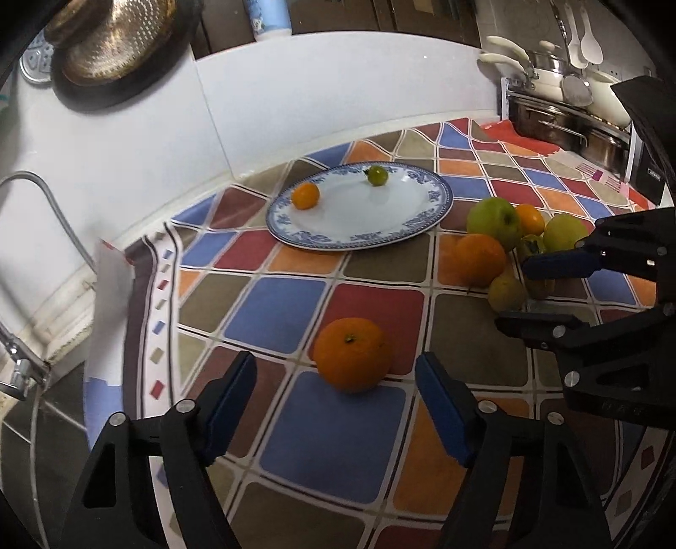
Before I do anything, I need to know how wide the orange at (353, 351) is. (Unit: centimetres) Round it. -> It's about 4 centimetres across.
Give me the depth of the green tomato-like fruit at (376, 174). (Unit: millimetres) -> I'd estimate 312 millimetres.
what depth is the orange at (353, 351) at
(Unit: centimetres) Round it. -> It's 13 centimetres away.
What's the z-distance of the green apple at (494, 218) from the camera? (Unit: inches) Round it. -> Roughly 7 inches from the viewpoint.
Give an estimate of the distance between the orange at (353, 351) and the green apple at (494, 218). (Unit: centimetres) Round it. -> About 15 centimetres apart.
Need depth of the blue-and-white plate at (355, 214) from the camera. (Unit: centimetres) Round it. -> Approximately 28 centimetres.
